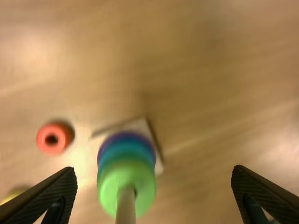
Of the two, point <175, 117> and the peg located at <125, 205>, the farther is point <175, 117>.
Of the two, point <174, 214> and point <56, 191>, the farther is point <174, 214>.
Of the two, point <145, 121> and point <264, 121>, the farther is point <264, 121>.
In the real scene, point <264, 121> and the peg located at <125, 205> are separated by 27.3 cm, point to point.
